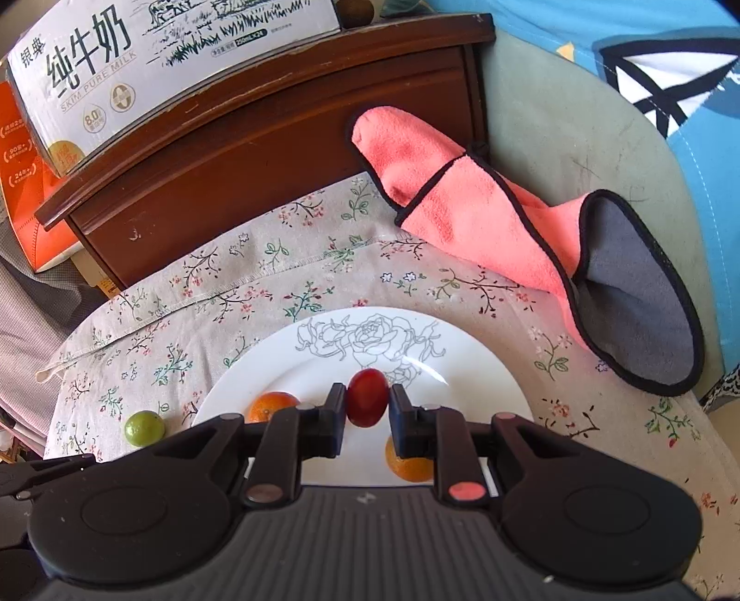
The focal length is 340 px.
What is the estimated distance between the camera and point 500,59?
0.242 meters

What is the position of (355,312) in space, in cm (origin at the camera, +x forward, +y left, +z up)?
(24.2, 0.7, -0.1)

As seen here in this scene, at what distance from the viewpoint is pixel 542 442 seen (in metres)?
0.074

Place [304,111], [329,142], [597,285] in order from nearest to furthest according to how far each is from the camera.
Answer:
[597,285] < [304,111] < [329,142]

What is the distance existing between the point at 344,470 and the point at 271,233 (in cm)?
22.3

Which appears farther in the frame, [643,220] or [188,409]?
[188,409]

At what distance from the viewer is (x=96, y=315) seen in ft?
1.080

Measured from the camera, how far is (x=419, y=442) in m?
0.093

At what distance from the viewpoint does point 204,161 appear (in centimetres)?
27.6

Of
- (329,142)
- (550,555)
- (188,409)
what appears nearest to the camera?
(550,555)

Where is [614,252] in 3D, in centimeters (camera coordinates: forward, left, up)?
(19.0, -17.2, 4.0)

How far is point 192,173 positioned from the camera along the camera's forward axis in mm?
281

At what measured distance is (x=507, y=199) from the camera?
242mm

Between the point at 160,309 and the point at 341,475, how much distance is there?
268 mm

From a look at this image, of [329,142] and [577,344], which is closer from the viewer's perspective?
[577,344]

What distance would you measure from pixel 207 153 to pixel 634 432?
0.393 m

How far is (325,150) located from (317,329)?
0.177 meters

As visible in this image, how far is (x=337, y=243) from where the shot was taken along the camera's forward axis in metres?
0.316

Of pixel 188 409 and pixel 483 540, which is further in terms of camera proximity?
pixel 188 409

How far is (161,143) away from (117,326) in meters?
0.211

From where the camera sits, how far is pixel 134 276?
0.341 meters

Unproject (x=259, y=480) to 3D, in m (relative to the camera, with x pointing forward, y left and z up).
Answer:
(0.060, 0.021, -0.034)

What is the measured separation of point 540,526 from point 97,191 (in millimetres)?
390
